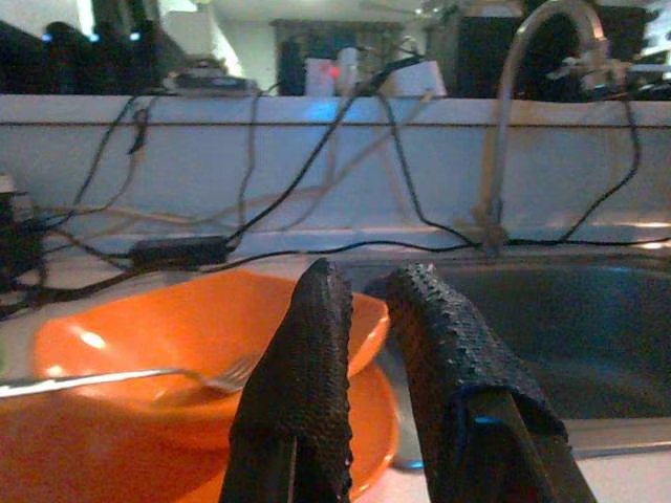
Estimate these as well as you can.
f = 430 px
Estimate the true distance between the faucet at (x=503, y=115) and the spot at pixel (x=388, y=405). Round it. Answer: 50 cm
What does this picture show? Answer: A gripper with two dark fingers reaches toward orange dishes and a fork beside a metal sink, with black cables running along the wall behind.
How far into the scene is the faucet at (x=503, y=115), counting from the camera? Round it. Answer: 61 cm
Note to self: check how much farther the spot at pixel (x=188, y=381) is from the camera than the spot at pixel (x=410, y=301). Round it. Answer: 21 cm
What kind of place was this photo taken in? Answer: It looks like a kitchen counter next to a sink.
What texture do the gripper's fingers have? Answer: They are covered in a dark, bumpy material.
